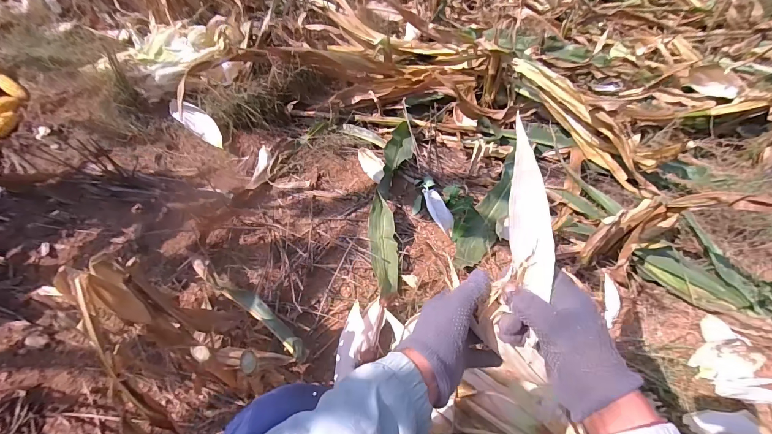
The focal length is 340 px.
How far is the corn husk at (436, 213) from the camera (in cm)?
99.0
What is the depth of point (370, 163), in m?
1.065
